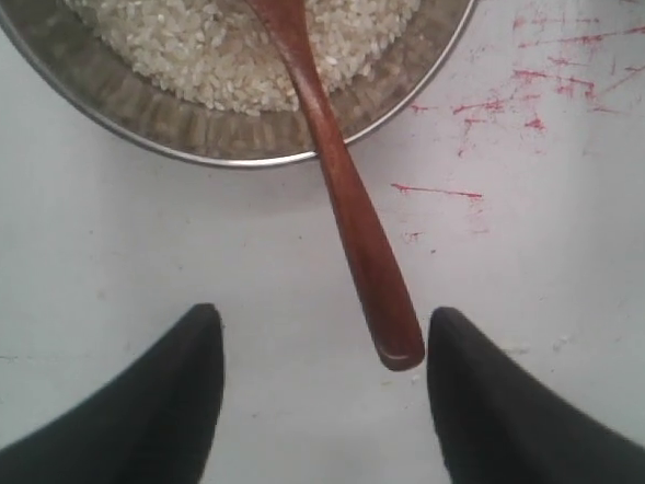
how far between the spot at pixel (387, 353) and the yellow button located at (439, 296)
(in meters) Yellow button not visible
Of the spot at pixel (625, 369) and the spot at pixel (11, 68), which lies nearer to the camera? The spot at pixel (11, 68)
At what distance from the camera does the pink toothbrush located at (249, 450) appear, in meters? No pink toothbrush in view
Is the distance from the camera to the spot at pixel (240, 191) smaller than the distance from the camera to the spoon located at (355, 217)? Write 1 for yes and 0 for no. 0
